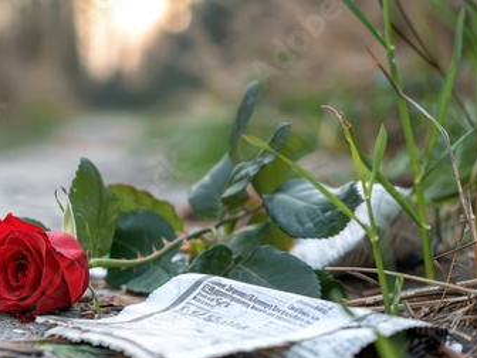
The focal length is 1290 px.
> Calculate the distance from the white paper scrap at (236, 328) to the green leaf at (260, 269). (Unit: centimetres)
9.1 centimeters.
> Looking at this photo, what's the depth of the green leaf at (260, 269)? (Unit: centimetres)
74.6 centimeters.
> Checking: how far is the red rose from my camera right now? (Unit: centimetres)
71.4 centimeters.
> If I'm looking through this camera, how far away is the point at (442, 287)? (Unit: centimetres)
72.0 centimeters.
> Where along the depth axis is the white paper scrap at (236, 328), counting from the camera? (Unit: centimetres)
66.2 centimeters.
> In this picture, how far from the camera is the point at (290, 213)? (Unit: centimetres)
76.0 centimeters.
